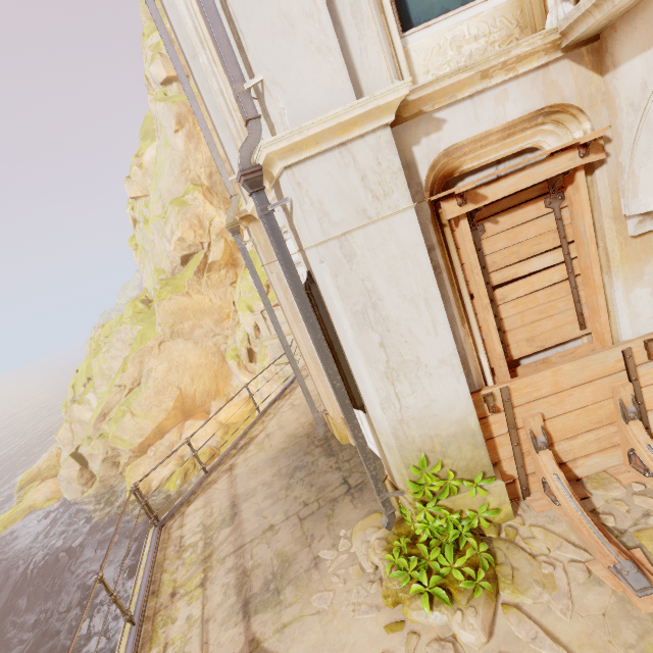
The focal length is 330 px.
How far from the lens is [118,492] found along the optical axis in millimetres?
27297

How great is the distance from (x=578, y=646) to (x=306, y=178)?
462 centimetres

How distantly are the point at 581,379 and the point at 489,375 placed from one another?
964 millimetres

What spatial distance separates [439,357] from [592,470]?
2.60 m

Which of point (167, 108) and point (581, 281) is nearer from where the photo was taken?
point (581, 281)

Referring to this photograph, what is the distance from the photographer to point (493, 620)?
121 inches

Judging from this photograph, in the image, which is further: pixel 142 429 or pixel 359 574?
pixel 142 429

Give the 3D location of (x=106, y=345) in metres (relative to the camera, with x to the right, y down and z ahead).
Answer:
(-18.44, 1.58, 27.38)

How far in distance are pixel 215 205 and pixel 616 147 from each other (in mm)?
24051

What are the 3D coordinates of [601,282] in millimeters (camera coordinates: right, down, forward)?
(2928, -473, 3477)

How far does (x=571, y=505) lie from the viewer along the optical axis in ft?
11.5

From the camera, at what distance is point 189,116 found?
21.8 meters

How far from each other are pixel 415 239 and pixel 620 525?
3.69 m

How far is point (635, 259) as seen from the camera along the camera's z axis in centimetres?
341

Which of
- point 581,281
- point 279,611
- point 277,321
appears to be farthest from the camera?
point 277,321

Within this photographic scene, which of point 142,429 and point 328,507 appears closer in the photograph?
point 328,507

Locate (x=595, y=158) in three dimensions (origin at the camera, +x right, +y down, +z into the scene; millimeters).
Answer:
(2549, -1591, 3096)

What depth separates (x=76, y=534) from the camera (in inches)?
938

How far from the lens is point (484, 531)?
3.82 meters

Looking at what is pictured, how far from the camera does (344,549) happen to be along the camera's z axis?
4.36 meters

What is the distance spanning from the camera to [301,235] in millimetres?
3299

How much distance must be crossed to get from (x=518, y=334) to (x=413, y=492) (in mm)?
2214

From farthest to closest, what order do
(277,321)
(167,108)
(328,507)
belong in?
(167,108) → (277,321) → (328,507)
